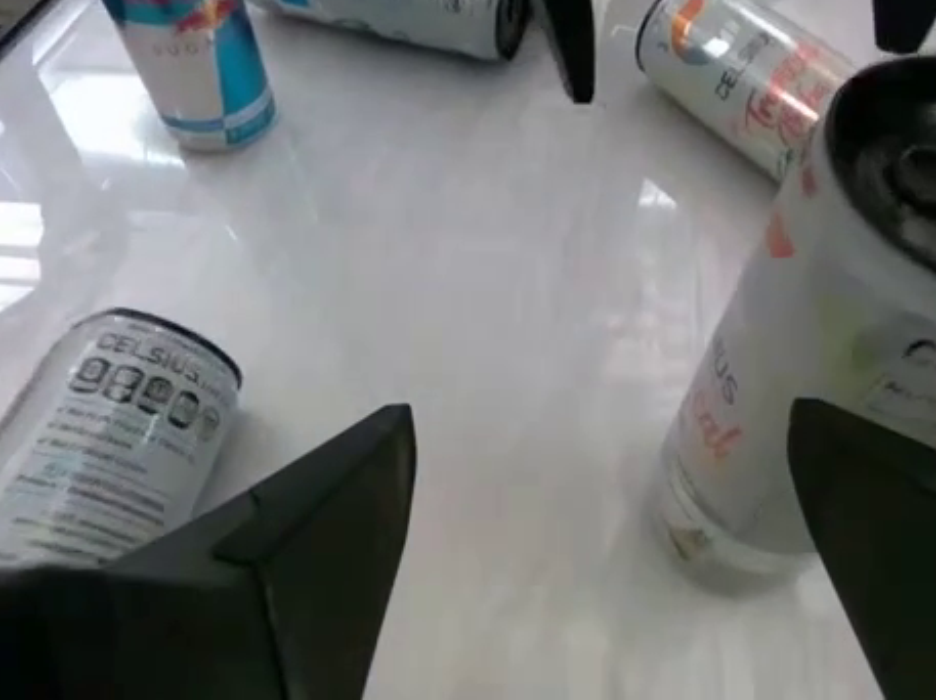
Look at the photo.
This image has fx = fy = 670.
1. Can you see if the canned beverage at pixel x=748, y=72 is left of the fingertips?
No.
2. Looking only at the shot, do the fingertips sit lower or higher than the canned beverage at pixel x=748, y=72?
Lower.
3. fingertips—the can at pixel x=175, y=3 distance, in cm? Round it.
26 centimetres.
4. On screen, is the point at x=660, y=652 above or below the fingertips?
Below.
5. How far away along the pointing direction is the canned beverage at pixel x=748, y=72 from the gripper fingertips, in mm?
214 millimetres.
